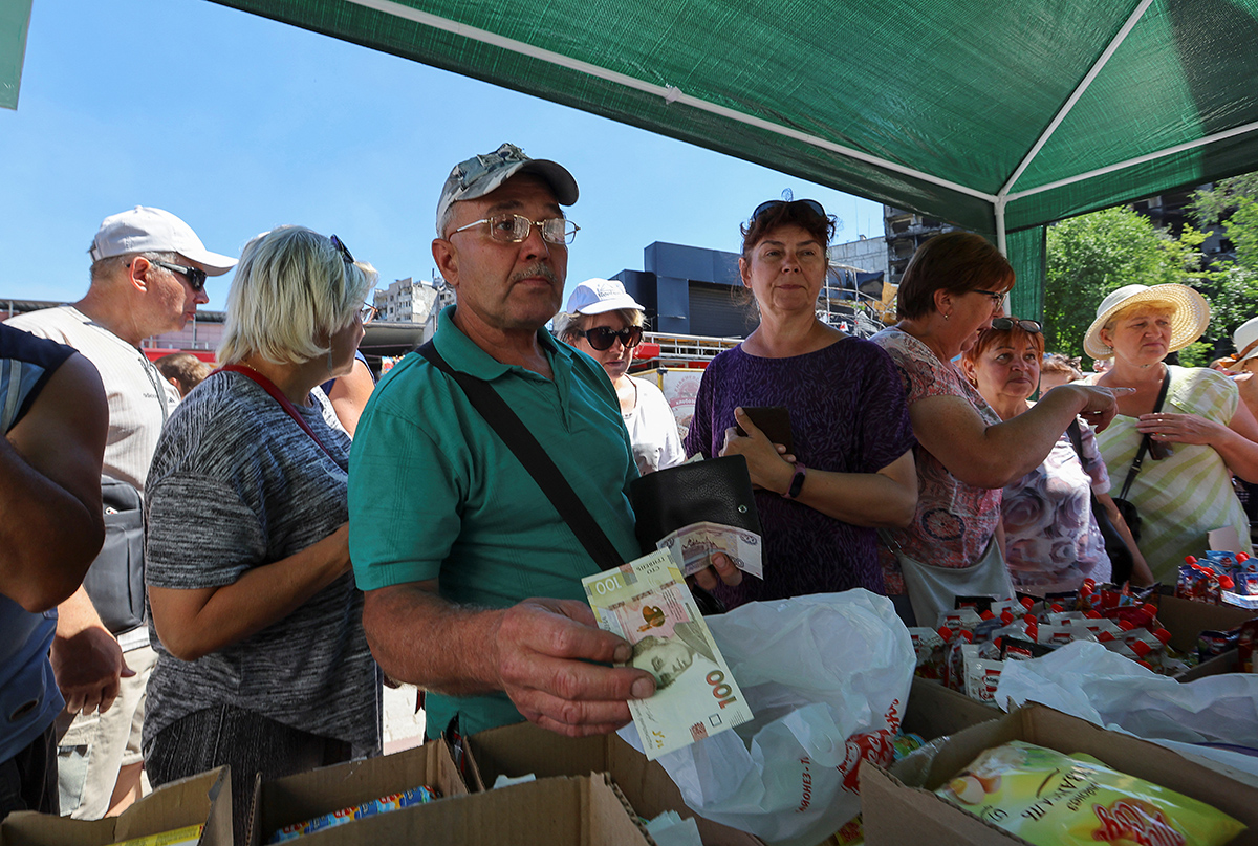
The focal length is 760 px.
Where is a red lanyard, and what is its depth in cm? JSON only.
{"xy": [278, 399], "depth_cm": 106.9}
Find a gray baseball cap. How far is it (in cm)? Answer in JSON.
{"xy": [499, 173], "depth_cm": 94.0}
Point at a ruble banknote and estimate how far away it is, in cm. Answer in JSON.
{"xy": [667, 653], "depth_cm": 60.7}
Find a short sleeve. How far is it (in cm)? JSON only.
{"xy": [398, 502], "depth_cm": 79.1}
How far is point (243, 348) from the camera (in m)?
1.092
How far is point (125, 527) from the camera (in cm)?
137.2
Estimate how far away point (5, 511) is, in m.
0.793
